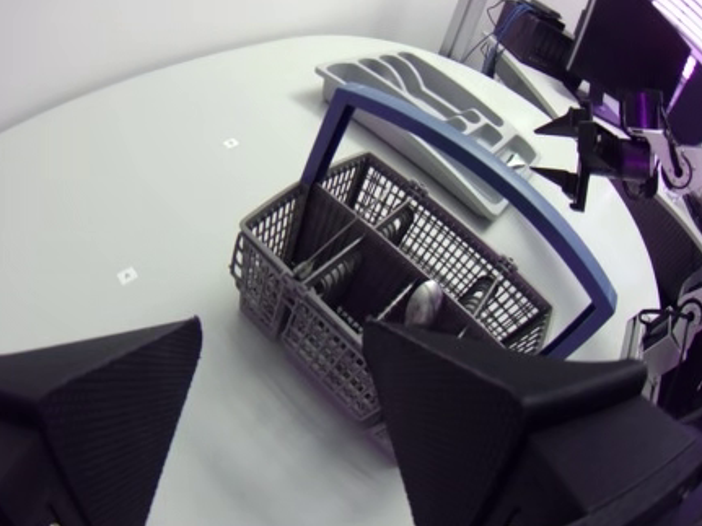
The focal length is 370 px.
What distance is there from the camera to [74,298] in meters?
0.276

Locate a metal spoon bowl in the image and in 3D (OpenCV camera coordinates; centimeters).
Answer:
(424, 302), at (4.9, 2.6, 24.3)

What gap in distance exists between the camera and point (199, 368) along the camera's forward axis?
285 millimetres

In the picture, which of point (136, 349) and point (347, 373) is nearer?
point (136, 349)

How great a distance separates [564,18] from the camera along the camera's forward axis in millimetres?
1474

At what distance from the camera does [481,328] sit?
242mm

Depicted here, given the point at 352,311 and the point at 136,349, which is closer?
the point at 136,349

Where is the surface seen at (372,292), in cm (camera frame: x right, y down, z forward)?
(1.7, 2.4, 30.0)

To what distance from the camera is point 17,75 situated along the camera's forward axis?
1.071ft

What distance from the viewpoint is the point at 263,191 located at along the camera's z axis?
0.418m

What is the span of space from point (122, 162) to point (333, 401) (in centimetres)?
37.4

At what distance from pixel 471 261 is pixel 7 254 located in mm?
471

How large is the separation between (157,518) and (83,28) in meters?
0.646

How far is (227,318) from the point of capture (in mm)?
319

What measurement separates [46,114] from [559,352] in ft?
2.268

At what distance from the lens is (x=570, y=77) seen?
1198 millimetres

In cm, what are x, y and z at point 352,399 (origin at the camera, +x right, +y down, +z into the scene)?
(0.4, 10.3, 26.7)

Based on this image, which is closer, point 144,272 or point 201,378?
point 201,378
